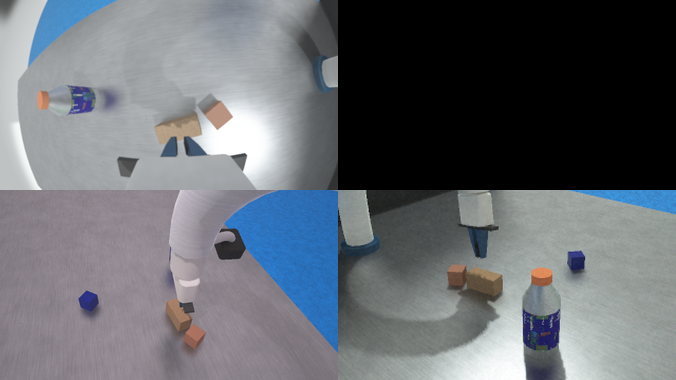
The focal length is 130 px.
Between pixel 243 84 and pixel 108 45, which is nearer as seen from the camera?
pixel 243 84

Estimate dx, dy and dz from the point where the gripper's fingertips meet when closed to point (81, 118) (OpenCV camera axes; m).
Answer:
(-0.233, 0.006, 0.117)

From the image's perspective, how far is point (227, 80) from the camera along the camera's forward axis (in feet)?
0.635

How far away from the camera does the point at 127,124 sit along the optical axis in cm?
23.1

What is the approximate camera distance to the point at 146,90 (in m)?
0.223

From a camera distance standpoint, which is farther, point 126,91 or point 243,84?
point 126,91

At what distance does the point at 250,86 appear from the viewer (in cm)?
18.4

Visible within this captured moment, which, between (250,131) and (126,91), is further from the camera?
(126,91)

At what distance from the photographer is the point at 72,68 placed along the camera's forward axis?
27.4cm

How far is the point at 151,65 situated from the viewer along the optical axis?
22.2 centimetres

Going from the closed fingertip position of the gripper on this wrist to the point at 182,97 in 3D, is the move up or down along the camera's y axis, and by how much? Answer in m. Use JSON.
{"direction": "up", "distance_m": 0.050}

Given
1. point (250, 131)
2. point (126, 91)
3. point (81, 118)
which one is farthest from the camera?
point (81, 118)

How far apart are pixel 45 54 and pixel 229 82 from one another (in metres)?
0.666

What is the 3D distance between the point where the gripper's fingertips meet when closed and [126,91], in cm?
14.2

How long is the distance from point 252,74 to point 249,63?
0.069 ft

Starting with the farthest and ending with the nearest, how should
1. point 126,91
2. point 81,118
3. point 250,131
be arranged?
point 81,118
point 126,91
point 250,131

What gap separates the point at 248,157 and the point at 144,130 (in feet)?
0.663

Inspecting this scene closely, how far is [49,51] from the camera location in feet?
1.060

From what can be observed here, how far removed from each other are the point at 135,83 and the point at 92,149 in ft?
0.671

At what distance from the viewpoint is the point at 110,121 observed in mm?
240

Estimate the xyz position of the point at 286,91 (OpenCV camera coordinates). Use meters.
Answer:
(0.223, -0.007, 0.166)

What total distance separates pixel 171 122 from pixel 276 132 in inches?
7.91

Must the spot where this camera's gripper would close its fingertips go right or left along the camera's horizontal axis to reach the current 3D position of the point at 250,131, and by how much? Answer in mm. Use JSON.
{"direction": "right", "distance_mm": 129}

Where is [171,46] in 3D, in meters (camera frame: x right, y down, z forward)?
(0.005, -0.087, 0.215)

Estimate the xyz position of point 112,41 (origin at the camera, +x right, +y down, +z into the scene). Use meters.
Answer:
(-0.125, -0.119, 0.244)

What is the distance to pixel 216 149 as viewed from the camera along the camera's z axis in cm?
19.5

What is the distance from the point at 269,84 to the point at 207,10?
0.590ft
